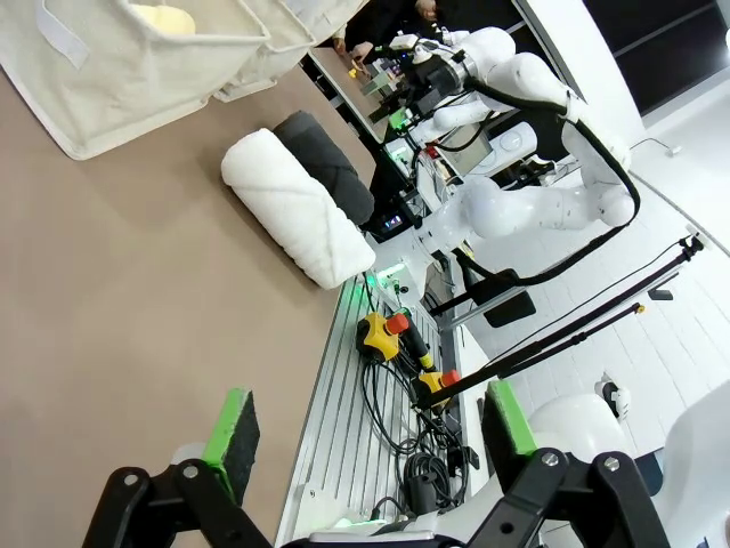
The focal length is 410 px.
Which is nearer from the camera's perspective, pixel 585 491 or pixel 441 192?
pixel 585 491

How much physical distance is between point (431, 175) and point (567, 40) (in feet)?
7.637

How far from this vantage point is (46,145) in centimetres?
26.1

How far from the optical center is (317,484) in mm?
527

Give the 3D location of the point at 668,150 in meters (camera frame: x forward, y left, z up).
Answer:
(2.877, -2.739, 1.172)

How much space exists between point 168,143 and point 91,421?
31.6 centimetres

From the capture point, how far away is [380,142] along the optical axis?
1990 mm

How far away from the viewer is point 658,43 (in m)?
2.995

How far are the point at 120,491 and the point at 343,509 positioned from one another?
0.528 meters

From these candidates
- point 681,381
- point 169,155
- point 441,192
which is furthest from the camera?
point 441,192

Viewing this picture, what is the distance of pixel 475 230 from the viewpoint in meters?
0.969

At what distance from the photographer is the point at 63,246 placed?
0.811 ft

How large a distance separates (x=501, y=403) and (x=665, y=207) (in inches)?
129.76

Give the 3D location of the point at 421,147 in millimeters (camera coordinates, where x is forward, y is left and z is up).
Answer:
(2195, -314, 732)

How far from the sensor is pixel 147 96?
29.9 cm

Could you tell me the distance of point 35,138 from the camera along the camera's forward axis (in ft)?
0.831

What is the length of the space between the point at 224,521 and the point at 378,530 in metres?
0.405

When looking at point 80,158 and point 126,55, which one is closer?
point 126,55

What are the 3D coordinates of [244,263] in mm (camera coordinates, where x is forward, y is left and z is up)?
(426, 127, 18)

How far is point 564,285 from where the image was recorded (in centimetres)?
274.8

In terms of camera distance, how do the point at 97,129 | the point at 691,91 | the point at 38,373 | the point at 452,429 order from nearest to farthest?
the point at 38,373
the point at 97,129
the point at 452,429
the point at 691,91

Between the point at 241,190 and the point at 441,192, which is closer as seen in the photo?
the point at 241,190

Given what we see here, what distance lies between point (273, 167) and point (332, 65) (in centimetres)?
195.2
